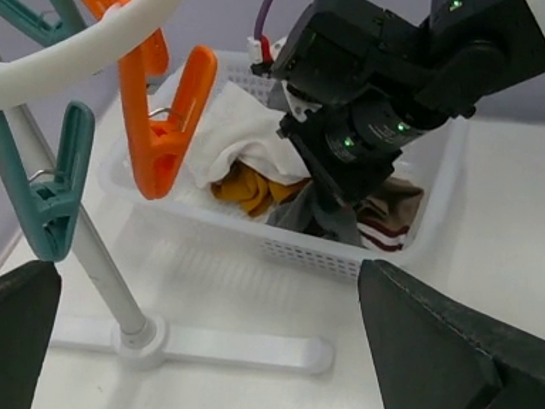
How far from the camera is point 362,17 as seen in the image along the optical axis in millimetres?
366

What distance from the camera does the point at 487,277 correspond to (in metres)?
0.577

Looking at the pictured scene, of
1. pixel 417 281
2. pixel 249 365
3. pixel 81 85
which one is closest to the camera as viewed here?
pixel 417 281

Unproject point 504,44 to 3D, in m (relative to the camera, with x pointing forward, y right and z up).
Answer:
(0.335, 0.135, 0.093)

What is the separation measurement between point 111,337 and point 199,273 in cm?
12.0

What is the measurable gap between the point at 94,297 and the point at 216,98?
0.297 m

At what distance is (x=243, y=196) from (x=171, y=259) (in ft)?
0.366

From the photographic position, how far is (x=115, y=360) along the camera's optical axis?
1.795 feet

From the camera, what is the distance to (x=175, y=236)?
0.642 m

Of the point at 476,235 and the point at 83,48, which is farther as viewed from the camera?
the point at 476,235

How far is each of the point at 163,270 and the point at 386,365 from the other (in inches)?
20.24

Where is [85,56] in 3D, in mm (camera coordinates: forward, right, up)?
(161, -56, 44)

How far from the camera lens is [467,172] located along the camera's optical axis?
67.9cm

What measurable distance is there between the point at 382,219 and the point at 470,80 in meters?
0.271

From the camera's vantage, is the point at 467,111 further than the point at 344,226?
No

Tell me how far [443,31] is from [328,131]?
136 millimetres

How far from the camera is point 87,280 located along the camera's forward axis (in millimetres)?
618

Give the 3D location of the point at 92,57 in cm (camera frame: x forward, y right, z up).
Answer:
(16.3, -5.4, 4.4)

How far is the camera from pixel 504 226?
0.619 metres

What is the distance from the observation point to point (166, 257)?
2.069ft

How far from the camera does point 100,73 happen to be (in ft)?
2.710

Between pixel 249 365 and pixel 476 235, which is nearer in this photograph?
pixel 249 365

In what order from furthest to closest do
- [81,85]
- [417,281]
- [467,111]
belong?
[81,85], [467,111], [417,281]
